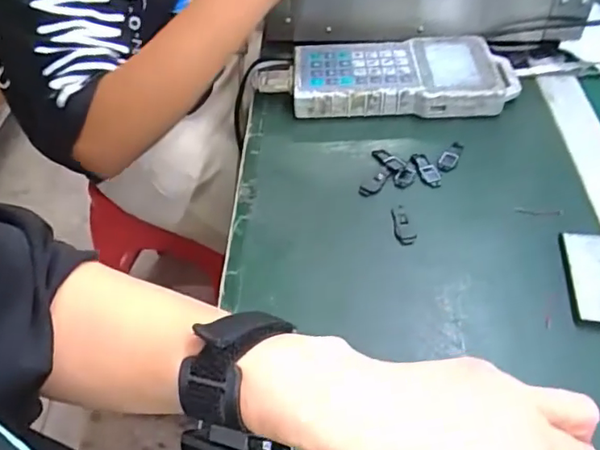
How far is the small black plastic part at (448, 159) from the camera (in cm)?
51.2
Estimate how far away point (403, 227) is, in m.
0.46
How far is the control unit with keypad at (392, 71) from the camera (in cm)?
57.8
